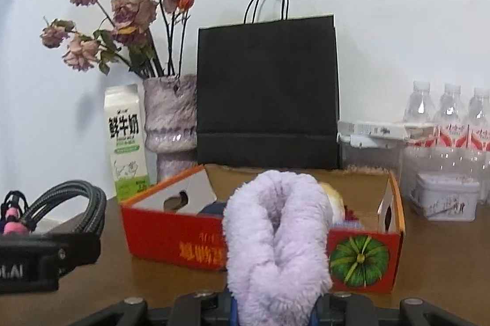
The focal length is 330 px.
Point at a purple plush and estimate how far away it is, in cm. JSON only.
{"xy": [271, 296], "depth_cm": 9.9}
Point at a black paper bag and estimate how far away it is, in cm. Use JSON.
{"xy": [268, 78], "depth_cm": 52.6}
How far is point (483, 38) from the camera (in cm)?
48.8
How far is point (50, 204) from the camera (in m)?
0.206
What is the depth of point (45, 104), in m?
0.812
